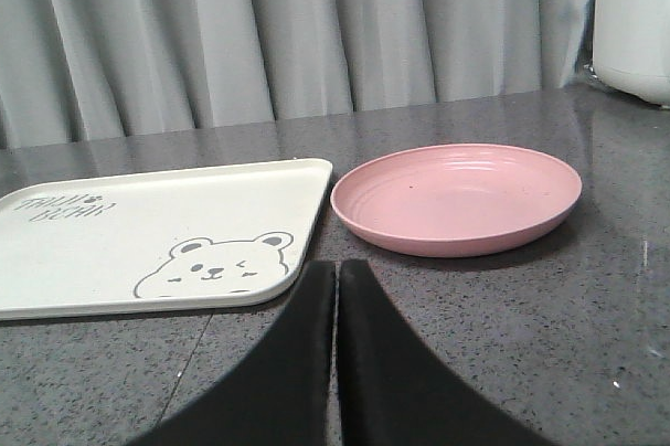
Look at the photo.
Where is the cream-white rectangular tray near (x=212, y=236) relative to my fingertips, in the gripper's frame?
0.105 m to the left, 0.158 m down, 0.319 m forward
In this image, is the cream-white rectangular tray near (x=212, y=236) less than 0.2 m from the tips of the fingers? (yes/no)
No
